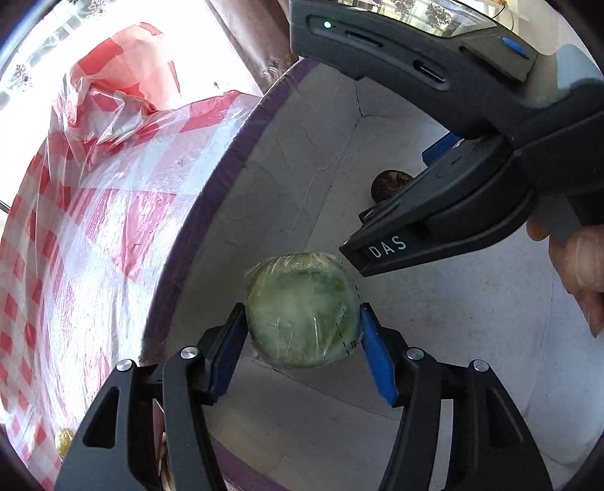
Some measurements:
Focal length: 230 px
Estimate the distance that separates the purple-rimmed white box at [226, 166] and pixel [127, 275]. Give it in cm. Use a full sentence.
Between the purple-rimmed white box at [226, 166] and pixel [127, 275], the distance is 8.8 centimetres.
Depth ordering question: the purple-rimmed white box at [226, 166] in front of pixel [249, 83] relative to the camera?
yes
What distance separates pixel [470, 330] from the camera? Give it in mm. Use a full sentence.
Measured from the camera, pixel [470, 330] is 134 millimetres away.
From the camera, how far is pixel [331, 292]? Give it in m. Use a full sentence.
The depth of pixel [331, 292] is 0.114 metres.
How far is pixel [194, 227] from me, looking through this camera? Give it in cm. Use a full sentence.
From where the picture was taken, pixel [194, 227] is about 10.0 centimetres away.
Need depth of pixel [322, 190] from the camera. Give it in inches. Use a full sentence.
The estimated depth of pixel [322, 190] from the camera is 8.2 inches.
